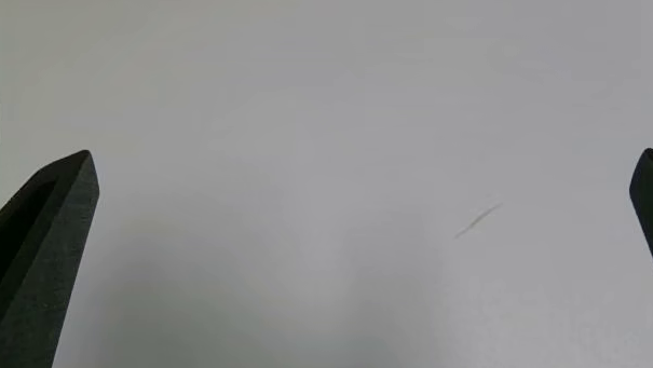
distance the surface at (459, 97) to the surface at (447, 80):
1.0 cm
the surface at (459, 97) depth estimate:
30.1 cm
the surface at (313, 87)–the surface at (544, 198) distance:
10.7 cm
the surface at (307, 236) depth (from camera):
28.0 cm
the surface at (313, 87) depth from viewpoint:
30.8 cm
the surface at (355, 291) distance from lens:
27.0 cm
